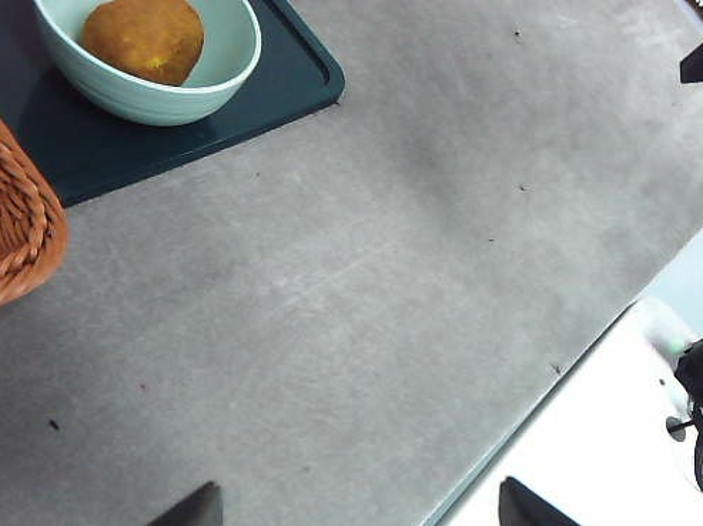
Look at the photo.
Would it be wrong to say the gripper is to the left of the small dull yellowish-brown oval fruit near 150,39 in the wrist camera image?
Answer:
yes
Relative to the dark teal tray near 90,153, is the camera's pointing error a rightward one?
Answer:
yes
